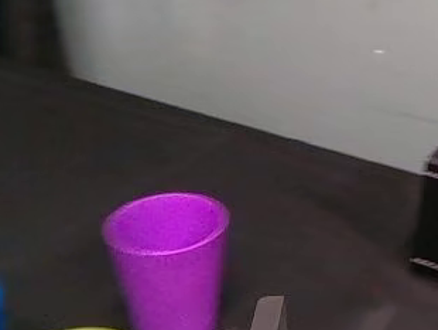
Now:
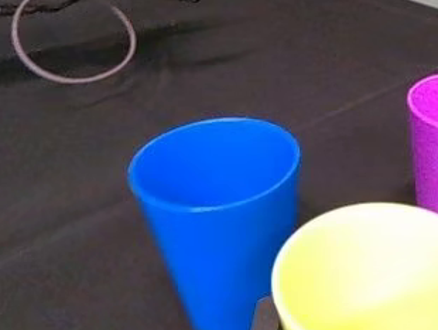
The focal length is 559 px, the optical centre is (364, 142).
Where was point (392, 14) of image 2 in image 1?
[135, 117]
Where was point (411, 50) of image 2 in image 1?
[151, 153]
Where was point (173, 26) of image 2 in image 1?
out of view
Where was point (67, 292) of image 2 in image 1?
out of view
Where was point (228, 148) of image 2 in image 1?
out of view
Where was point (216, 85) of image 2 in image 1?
out of view
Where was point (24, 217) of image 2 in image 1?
out of view
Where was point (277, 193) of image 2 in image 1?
out of view
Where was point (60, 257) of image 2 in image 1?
out of view
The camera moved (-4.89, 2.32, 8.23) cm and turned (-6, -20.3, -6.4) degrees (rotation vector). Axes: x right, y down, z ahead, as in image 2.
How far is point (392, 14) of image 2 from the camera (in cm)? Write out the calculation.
Match in image 1: (135, 117)
Lens distortion: small
With the camera's turn undone = (135, 117) rotated by (6, 20.3, 6.4) degrees = (350, 48)
Disparity in x = 350 − 392 = -42 px
Pixels from centre = 350 − 364 = -14 px
Depth = (focal length × move right − pixels from centre × move ahead) / disparity = (559 × (-4.89) − (-14) × 8.23) / (-42) = (-2733.51 − (-115.22)) / (-42) = -2618.29 / (-42) = 62.3 cm
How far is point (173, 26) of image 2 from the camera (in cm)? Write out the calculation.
Match in image 1: out of view, so can't triangulate
Depth ≈ 57.8 cm
